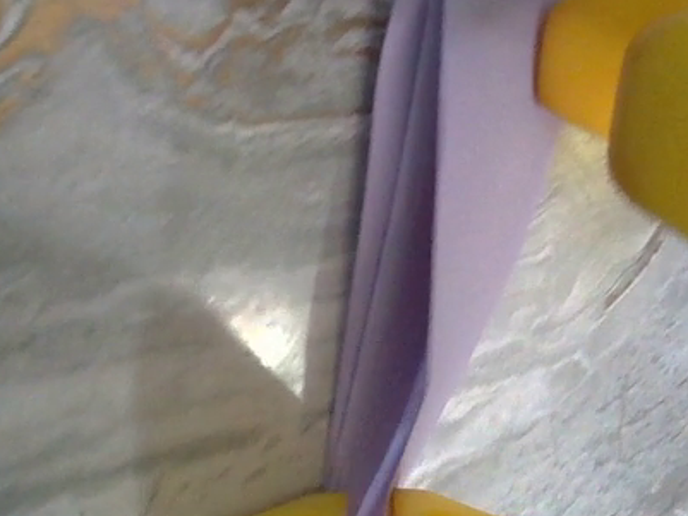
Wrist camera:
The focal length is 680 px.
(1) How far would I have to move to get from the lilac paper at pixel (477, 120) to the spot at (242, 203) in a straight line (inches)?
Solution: 1.4 inches
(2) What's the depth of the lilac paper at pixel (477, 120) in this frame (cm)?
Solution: 9.0 centimeters
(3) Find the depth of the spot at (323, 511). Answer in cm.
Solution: 8.1 centimeters
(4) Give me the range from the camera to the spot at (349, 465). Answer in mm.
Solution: 90 millimeters
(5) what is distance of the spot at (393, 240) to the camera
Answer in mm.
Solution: 85 millimeters
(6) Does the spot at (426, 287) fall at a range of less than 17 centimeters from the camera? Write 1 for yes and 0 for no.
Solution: 1
